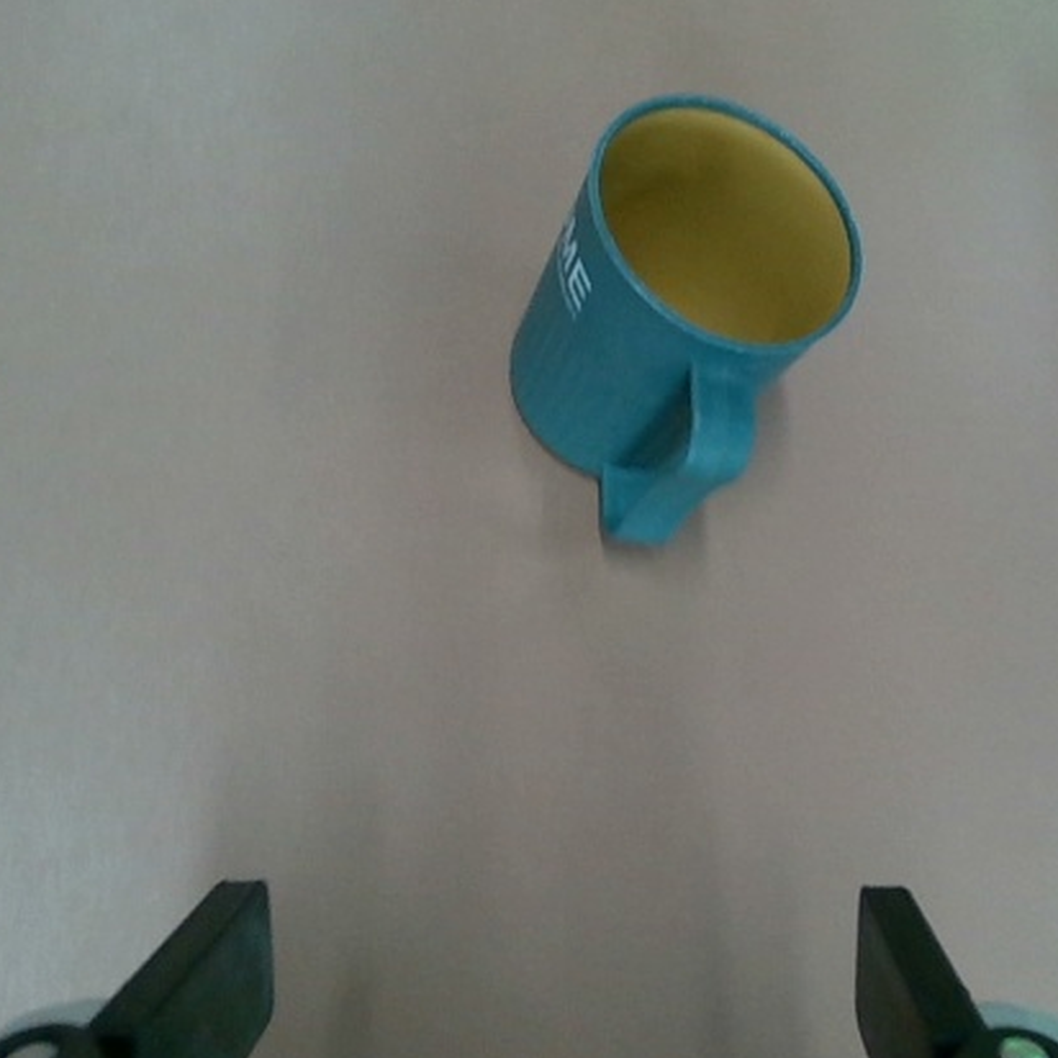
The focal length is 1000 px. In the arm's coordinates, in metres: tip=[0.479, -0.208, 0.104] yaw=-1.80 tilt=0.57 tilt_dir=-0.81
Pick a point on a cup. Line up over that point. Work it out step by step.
Cup: at (707, 260)
Where the gripper would land: (456, 917)
Offset right in the image ≈ 0.063 m
Offset up in the image ≈ 0.192 m
Image right, in the arm's axes = (cos(yaw), sin(yaw)) = (cos(-1.80), sin(-1.80)) = (-0.227, -0.974)
Image up, in the arm's axes = (-sin(yaw), cos(yaw)) = (0.974, -0.227)
Move = offset right · image right + offset up · image up = 0.063 · (-0.227, -0.974) + 0.192 · (0.974, -0.227) = (0.173, -0.105) m
New position = tip + move = (0.479, -0.208) + (0.173, -0.105) = (0.652, -0.313) m
Distance to move = √(0.173² + (-0.105)²) = 0.202 m
Lined up before moving (within 0.02 m)? 0.202 ≥ 0.02, so no
